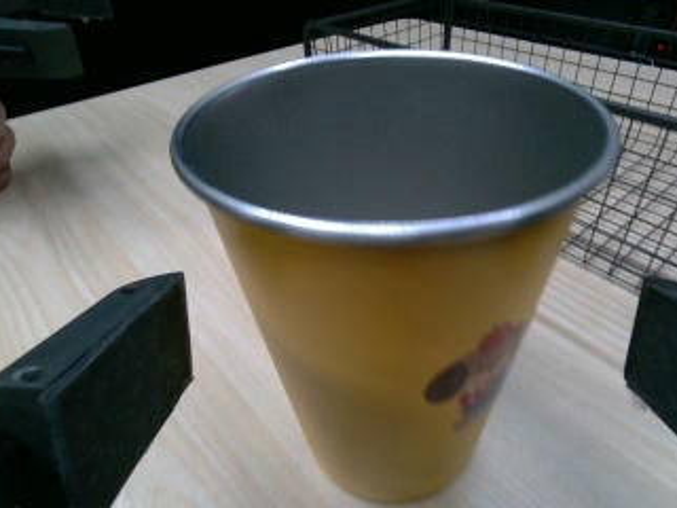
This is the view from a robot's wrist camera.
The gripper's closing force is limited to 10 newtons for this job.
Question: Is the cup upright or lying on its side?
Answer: Upright

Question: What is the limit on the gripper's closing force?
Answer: 10 newtons

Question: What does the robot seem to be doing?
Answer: It seems to be lining up its gripper to grasp the yellow cup.

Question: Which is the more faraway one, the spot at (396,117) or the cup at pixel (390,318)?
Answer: spot at (396,117)

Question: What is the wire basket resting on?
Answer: A light wooden table

